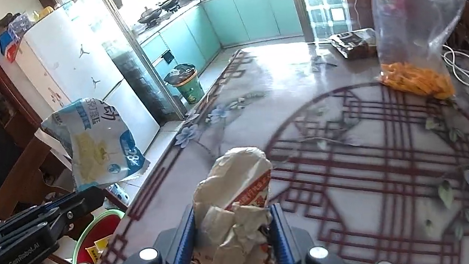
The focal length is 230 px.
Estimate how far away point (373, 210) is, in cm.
24.7
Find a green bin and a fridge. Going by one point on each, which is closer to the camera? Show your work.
Green bin: at (182, 77), depth ≈ 197.1 cm
Fridge: at (62, 58), depth ≈ 117.1 cm
Comparison: 117.1 < 197.1
Closer to the camera: fridge
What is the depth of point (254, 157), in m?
0.12
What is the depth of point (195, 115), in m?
0.54
